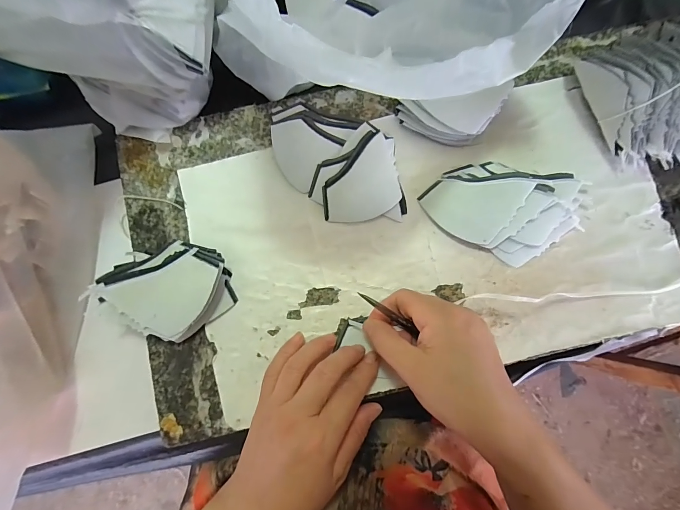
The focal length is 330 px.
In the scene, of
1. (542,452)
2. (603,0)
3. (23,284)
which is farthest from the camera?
(603,0)

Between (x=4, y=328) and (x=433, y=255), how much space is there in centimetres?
35.5

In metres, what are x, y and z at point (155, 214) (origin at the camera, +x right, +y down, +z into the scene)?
(-0.177, -0.039, 0.314)

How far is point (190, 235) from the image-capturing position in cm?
31.1

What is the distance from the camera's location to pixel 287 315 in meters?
0.302

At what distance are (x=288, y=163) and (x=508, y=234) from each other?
0.213 meters

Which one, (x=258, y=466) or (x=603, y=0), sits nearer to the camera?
(x=258, y=466)

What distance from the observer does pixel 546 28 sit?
0.238 meters

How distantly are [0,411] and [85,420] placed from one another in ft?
0.291

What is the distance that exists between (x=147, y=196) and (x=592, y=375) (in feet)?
4.187

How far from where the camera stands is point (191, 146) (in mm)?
322

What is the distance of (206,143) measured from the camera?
32.3cm

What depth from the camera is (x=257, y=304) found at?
30.4 cm

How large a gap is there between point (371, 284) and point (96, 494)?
1.259 meters

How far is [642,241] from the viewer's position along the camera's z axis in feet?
1.019

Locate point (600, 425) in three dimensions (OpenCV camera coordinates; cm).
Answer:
(79.7, 52.3, 100.4)

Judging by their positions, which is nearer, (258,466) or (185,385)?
(258,466)

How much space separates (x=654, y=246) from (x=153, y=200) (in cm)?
48.0

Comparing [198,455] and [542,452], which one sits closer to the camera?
[542,452]

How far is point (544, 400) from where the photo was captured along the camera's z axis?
1010 millimetres

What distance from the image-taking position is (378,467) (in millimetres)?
325

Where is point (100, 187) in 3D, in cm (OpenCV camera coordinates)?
(-24.7, -7.0, 33.7)

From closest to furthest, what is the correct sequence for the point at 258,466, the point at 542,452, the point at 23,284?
the point at 542,452 → the point at 258,466 → the point at 23,284
